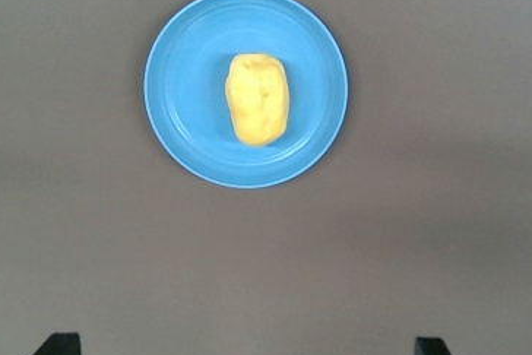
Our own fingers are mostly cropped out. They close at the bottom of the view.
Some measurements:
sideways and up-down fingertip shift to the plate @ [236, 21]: 4 cm to the left, then 13 cm up
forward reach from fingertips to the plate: 41 cm
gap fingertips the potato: 39 cm
